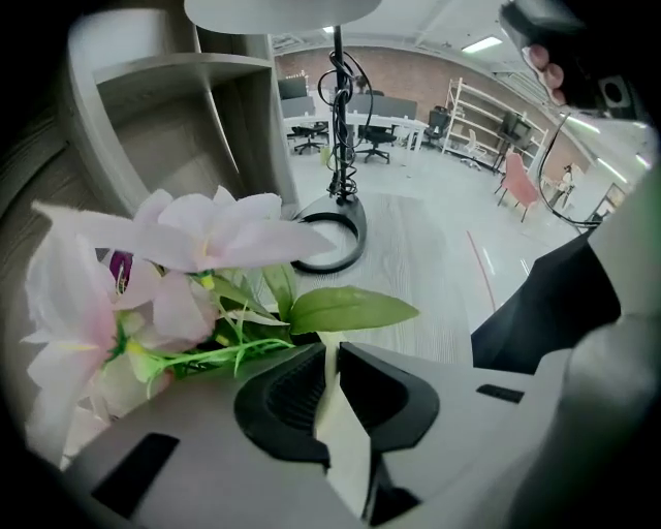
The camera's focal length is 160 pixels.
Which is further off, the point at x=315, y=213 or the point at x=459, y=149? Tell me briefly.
The point at x=459, y=149 is the more distant one.
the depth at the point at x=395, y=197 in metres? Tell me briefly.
Estimated at 0.35 m.
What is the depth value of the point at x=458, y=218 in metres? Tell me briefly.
I'd estimate 1.42 m.
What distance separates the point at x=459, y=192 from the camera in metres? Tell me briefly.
Maybe 1.73 m.
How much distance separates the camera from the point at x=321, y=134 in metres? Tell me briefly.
Approximately 2.39 m.
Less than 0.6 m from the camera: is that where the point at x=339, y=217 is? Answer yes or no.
yes
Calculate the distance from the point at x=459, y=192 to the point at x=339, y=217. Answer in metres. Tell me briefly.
The distance is about 2.49 m.
